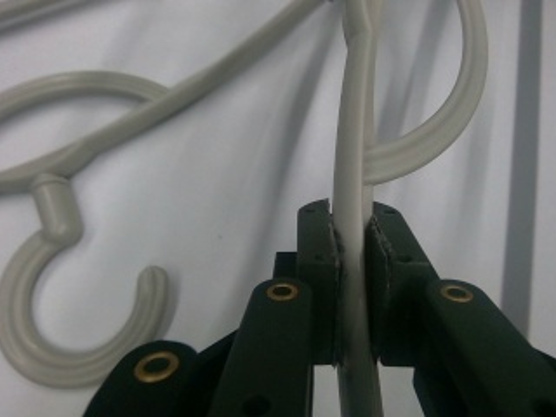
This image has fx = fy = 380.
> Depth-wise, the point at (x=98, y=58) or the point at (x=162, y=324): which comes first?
The point at (x=162, y=324)
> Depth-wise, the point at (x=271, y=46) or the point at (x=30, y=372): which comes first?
The point at (x=30, y=372)
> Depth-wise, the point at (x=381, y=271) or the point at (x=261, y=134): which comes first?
The point at (x=381, y=271)
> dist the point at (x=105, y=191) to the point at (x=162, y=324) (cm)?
Approx. 6.4 cm
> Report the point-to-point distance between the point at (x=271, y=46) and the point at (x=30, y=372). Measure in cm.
Approx. 17.2 cm
